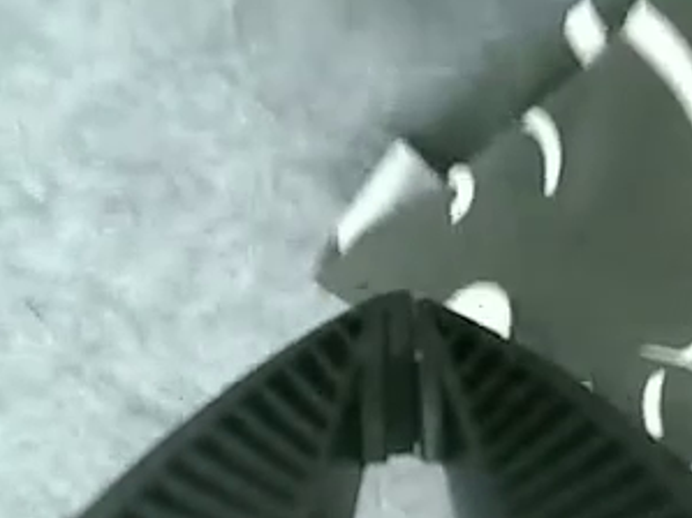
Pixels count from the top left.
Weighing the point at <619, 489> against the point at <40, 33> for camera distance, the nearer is the point at <619, 489>.
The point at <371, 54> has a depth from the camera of 162 mm.
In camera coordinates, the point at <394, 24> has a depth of 159 mm.
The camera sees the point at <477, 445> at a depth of 102 mm.
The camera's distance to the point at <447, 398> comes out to 110 mm.
